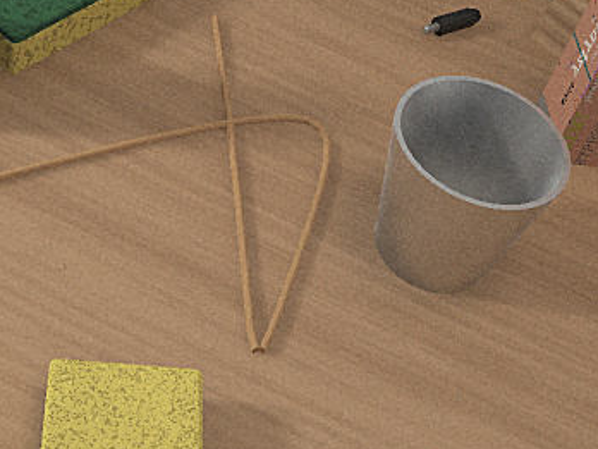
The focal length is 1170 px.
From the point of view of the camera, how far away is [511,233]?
1.800 ft

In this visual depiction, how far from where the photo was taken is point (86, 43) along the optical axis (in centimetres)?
65.1

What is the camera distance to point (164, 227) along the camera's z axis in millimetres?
579

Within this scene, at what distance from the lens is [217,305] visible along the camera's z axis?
1.823 feet

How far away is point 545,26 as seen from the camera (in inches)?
29.05

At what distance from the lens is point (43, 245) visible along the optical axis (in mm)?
555

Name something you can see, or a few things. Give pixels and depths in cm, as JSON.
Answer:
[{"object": "plug", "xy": [452, 21], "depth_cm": 72.3}]
